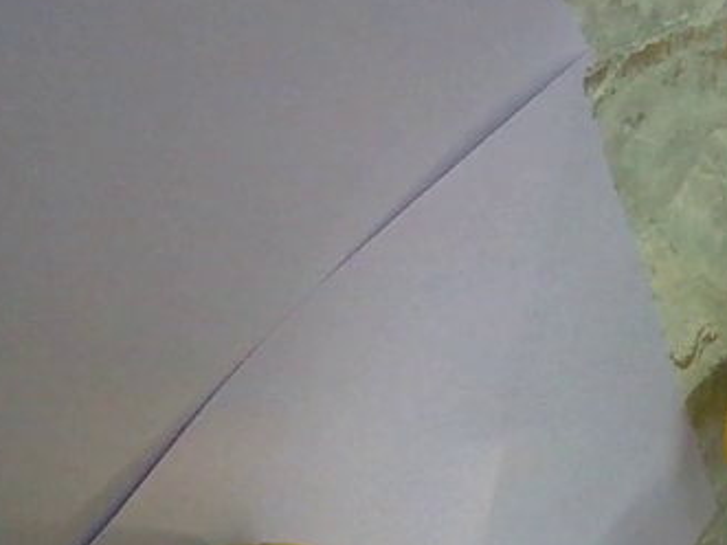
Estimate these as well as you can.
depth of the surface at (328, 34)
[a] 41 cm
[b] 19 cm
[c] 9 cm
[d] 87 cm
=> c
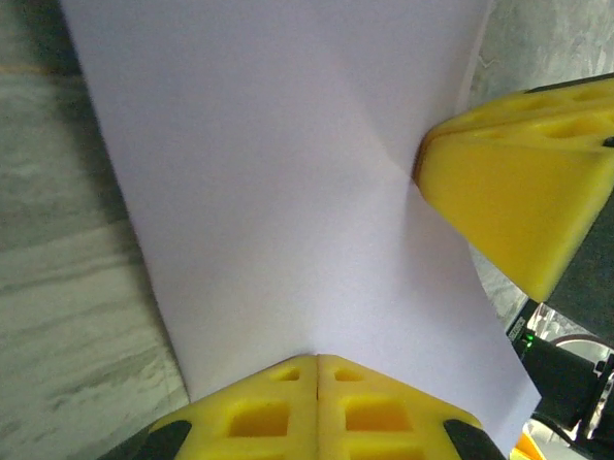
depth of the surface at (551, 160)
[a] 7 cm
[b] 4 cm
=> a
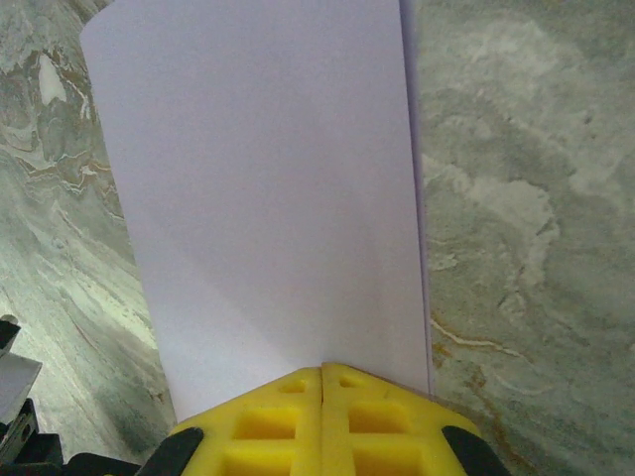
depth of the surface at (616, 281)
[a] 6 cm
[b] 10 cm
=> a
